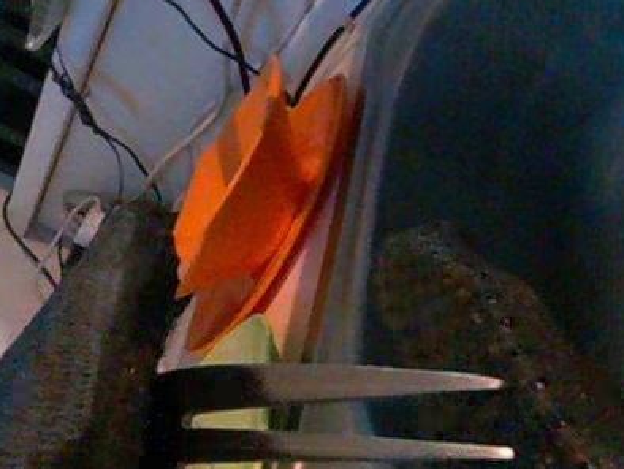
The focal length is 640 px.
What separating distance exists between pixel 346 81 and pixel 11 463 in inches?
15.79

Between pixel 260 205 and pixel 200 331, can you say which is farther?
pixel 200 331

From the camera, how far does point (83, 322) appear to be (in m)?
0.067

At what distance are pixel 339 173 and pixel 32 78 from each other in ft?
1.619

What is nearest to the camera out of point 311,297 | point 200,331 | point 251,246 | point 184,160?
point 311,297

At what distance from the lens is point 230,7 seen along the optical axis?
516 millimetres

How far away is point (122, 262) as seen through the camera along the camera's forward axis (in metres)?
0.077

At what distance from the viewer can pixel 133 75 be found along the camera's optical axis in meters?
0.600

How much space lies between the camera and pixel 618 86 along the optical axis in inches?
15.35

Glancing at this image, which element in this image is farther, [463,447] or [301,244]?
[301,244]

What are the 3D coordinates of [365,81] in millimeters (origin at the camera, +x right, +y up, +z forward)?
(33, 99, 412)

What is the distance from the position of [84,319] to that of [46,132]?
701 mm

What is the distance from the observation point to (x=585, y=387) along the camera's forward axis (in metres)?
0.072

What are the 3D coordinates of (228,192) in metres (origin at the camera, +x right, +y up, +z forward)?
(-0.047, 0.023, 0.350)

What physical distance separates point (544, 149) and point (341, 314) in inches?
6.79

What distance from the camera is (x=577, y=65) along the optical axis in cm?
38.5

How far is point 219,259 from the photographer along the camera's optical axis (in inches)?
14.96

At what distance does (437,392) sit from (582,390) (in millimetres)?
16

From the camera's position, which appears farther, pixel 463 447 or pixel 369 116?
pixel 369 116

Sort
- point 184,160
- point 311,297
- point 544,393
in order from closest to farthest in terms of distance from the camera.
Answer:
point 544,393 → point 311,297 → point 184,160

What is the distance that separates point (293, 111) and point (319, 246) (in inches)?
5.02

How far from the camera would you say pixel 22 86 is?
71.6cm

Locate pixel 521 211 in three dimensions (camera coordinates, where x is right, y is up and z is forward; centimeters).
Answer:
(11.5, 1.3, 36.8)
